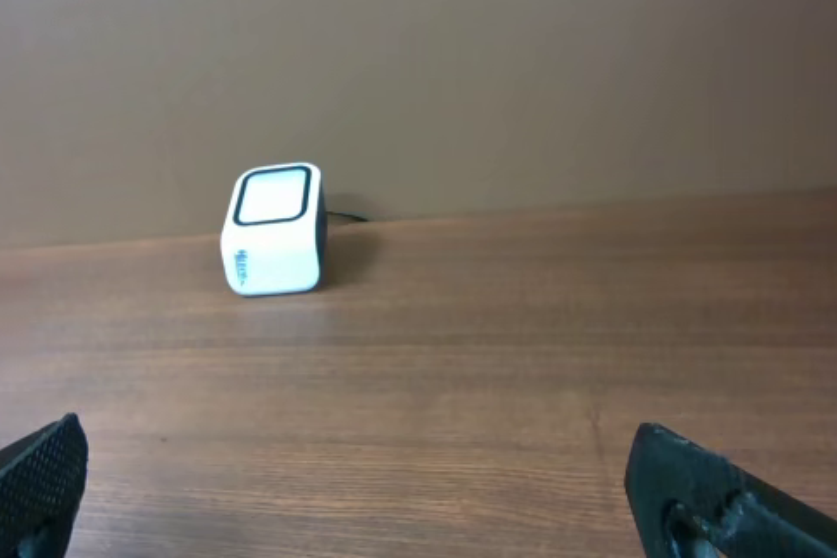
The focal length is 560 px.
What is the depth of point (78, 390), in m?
0.436
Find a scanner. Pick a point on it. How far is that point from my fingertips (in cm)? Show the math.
Where the fingertips would meet: pixel (355, 450), depth ≈ 9.5 cm
Scanner: pixel (276, 229), depth ≈ 50.4 cm
Forward = object depth − fingertip depth = 50.4 − 9.5 = 40.9 cm
Right of the fingertips ≈ -7.2 cm
Down from the fingertips ≈ -4.8 cm
Distance = √(forward² + right² + down²) = √(40.9² + (-7.2)² + (-4.8)²) = 41.8 cm
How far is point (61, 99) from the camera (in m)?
0.628
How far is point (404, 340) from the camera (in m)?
0.432
